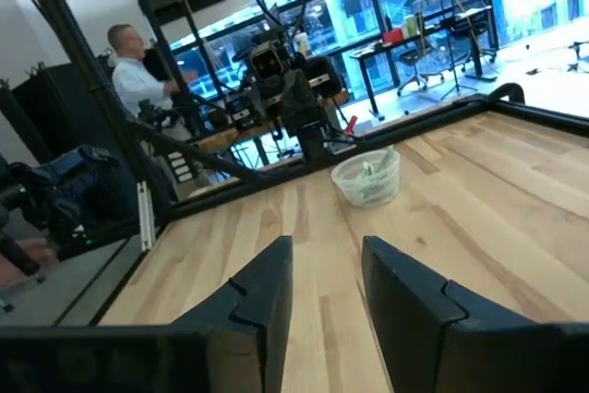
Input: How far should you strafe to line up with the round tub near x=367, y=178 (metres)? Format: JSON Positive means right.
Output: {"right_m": 0.080}
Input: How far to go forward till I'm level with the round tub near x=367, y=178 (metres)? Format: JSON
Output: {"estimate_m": 0.372}
